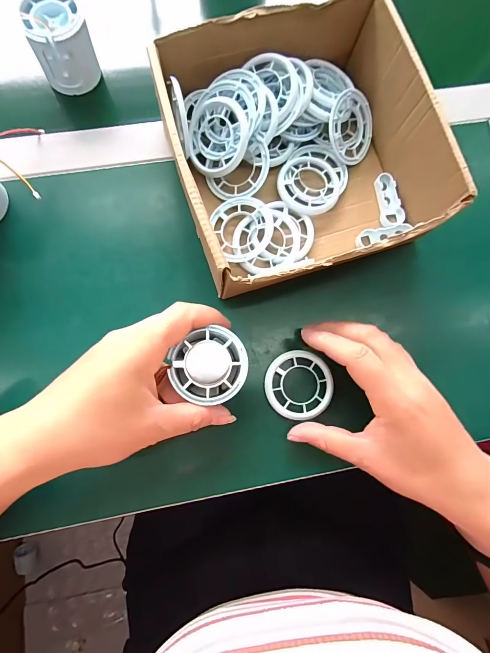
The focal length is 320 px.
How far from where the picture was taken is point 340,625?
0.652ft

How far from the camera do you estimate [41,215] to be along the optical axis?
28.3 centimetres

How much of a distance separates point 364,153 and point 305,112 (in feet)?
0.222

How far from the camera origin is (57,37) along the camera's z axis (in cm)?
26.4

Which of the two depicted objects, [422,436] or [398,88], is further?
[398,88]

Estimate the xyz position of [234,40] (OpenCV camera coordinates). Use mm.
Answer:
(-9, -228, 268)

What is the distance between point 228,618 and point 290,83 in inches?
16.11

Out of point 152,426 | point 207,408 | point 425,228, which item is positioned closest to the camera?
point 152,426

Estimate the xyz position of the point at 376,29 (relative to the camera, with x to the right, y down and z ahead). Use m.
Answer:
(0.106, -0.240, 0.280)

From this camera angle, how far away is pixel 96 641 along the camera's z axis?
805 millimetres

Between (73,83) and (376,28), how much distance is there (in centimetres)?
26.6

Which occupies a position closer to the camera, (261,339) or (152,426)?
(152,426)

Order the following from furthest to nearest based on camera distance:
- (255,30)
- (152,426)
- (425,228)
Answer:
(255,30) → (425,228) → (152,426)

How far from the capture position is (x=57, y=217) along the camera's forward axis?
0.934ft

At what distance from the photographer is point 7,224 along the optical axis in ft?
0.914

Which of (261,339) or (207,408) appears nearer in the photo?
(207,408)

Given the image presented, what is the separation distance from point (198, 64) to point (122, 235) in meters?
0.150

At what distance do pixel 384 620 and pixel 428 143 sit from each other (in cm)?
33.8

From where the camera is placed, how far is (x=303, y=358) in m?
0.280

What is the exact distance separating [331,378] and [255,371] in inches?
2.54

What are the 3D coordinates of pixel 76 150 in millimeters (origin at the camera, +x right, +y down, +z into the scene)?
(-164, -169, 309)

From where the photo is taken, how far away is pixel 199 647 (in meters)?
0.191

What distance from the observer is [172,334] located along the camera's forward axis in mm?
202
